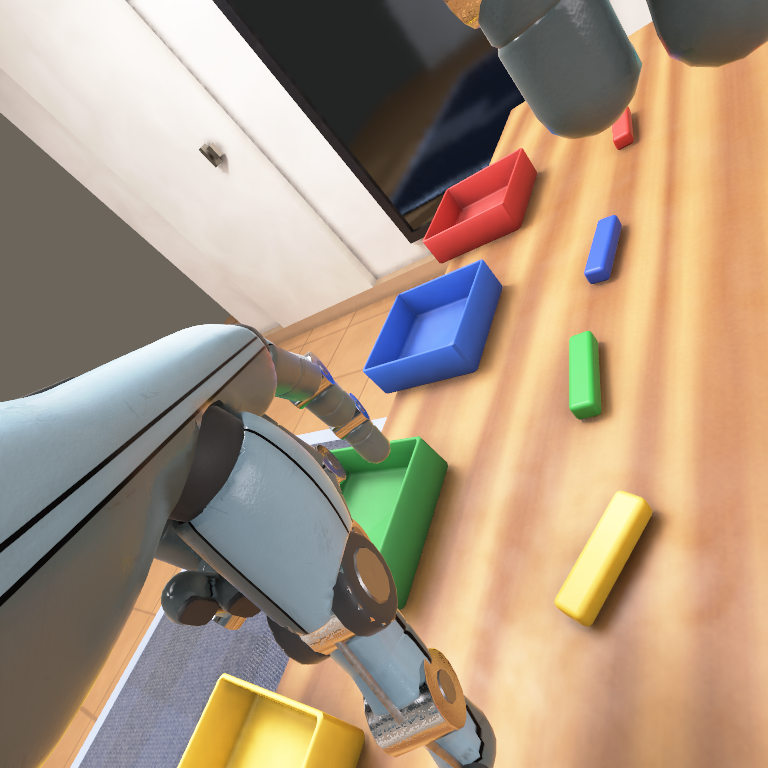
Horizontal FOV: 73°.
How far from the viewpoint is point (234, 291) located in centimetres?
327.4

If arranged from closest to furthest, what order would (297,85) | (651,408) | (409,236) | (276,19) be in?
(651,408)
(276,19)
(297,85)
(409,236)

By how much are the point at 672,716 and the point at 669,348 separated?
7.22 inches

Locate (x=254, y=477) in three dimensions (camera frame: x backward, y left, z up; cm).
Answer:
(-10.3, 2.6, -1.9)

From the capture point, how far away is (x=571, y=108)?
7.3 centimetres

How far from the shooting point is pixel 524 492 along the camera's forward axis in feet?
0.963

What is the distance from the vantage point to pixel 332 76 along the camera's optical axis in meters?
1.930

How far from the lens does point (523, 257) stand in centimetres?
45.7

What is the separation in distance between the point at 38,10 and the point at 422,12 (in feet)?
5.339

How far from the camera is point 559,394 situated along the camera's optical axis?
324mm

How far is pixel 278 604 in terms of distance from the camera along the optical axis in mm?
109

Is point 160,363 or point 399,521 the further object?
point 399,521

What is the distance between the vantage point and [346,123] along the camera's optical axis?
205.8cm

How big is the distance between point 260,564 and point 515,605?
0.188 meters

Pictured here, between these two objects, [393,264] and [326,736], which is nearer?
[326,736]

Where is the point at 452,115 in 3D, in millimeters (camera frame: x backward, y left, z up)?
(-1894, -250, 981)

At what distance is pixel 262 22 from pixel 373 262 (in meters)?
1.125

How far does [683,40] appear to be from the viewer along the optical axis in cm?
6.4

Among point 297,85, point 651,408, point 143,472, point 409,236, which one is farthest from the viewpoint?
point 409,236

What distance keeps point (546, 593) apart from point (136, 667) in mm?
2272

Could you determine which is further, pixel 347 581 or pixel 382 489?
pixel 382 489

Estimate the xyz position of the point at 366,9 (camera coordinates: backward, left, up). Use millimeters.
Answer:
(-1716, 58, 1240)

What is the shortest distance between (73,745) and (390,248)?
245.9 cm
